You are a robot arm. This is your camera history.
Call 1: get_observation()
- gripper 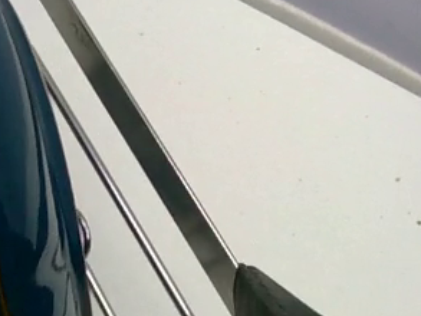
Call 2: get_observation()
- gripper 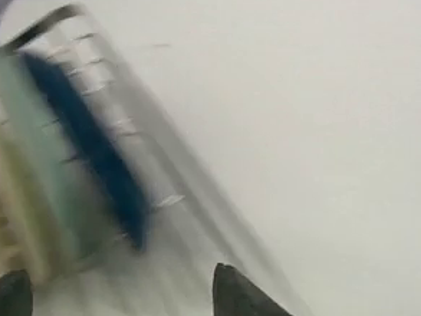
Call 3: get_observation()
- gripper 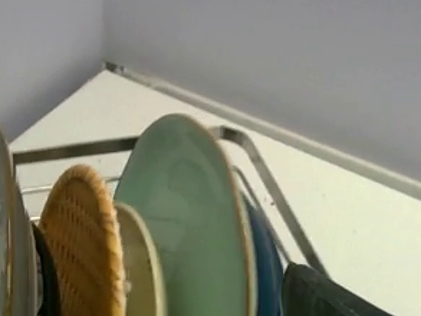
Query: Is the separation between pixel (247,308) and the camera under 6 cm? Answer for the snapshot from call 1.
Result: No
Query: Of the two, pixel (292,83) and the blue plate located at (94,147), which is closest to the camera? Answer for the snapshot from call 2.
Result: The blue plate located at (94,147).
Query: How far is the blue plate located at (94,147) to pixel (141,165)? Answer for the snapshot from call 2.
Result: ~13.6 cm
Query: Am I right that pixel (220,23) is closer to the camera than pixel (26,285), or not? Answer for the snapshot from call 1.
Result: No
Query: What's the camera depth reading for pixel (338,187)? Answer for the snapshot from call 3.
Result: Maybe 58.5 cm.
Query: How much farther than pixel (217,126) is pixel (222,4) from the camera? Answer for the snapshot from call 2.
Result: About 9.2 cm.
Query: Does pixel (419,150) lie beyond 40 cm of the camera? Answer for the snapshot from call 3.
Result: Yes
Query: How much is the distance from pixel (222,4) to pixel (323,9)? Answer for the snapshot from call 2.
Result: That's roughly 10.9 cm.
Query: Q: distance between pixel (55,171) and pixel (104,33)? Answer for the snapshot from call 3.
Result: About 22.8 cm apart.
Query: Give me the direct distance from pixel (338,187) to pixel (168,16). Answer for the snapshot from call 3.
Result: Straight line: 26.5 cm.
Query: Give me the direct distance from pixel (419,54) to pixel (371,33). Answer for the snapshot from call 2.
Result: Somewhere around 4.8 cm.
